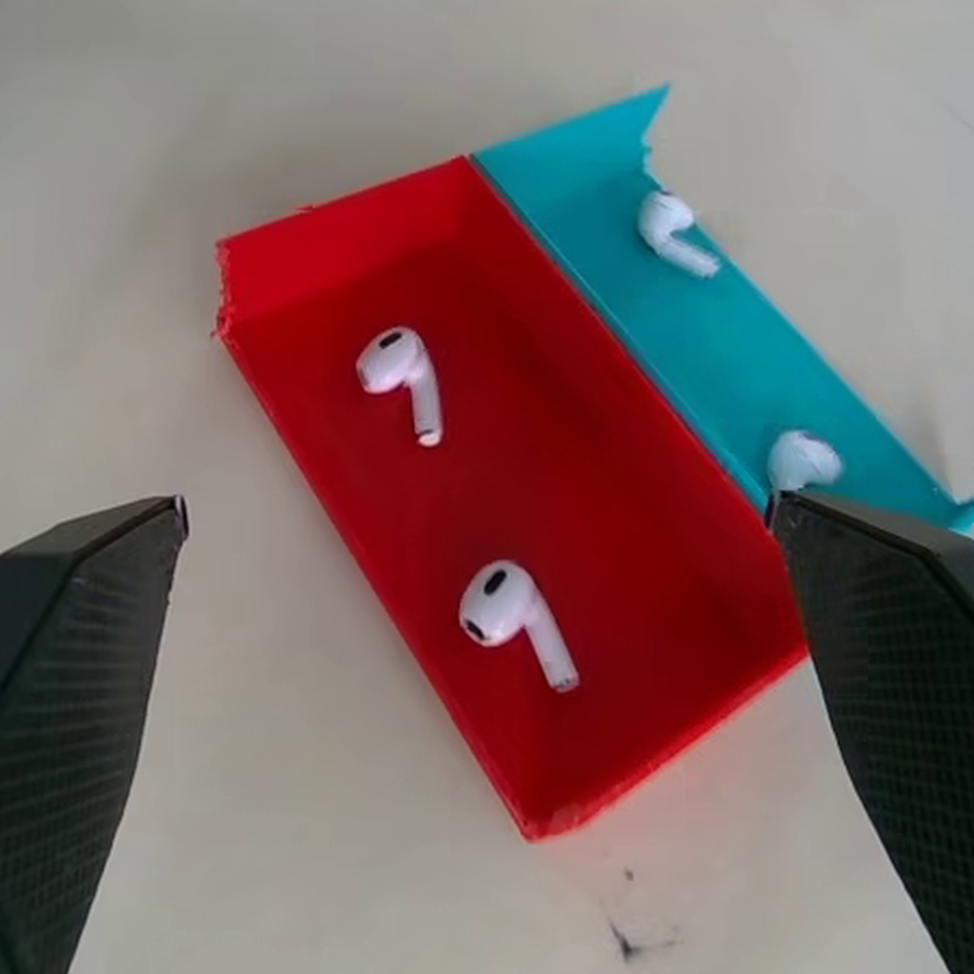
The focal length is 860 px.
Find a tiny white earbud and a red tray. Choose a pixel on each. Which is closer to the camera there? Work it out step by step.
Tiny white earbud: pixel (664, 215), depth ≈ 29.0 cm
Red tray: pixel (565, 469), depth ≈ 24.6 cm
Depths: 24.6 < 29.0
Answer: red tray
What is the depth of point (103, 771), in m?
0.077
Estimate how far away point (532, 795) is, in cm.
19.3
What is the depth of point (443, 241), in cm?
28.0
